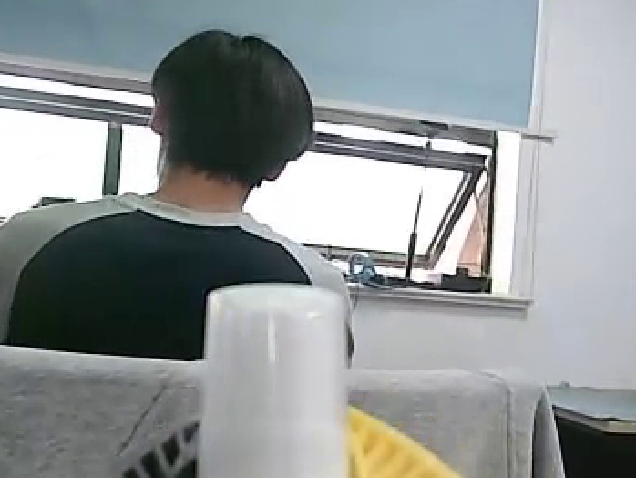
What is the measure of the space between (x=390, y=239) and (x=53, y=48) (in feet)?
3.168

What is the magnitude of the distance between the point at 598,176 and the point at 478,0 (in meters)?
0.580

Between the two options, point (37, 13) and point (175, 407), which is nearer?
point (175, 407)

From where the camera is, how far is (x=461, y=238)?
7.389 feet

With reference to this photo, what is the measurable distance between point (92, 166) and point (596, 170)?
1.341 metres

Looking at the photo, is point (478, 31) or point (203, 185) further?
point (478, 31)

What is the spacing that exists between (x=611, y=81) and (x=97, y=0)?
54.14 inches

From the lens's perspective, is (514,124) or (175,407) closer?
(175,407)

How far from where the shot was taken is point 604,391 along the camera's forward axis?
7.114 feet

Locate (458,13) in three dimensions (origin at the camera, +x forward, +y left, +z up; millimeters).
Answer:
(2135, -361, 579)

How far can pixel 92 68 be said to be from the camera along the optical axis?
1.886 meters

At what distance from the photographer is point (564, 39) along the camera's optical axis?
2.252 metres

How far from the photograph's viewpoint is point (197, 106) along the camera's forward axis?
2.685ft

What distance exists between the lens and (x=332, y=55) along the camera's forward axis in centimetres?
204.2

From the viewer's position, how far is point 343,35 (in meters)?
2.052

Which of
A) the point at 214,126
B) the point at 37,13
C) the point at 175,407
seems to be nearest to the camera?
the point at 175,407

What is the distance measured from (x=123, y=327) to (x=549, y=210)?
1705 mm

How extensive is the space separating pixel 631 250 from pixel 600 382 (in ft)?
1.222

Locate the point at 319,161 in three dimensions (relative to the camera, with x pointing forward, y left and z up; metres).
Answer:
(2.164, -0.005, 0.204)

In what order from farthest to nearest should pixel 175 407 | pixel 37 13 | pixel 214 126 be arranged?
pixel 37 13, pixel 214 126, pixel 175 407

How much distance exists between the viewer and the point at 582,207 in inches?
88.73

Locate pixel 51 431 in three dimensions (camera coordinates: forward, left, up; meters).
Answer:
(0.425, 0.138, -0.100)

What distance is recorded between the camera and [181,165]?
832mm
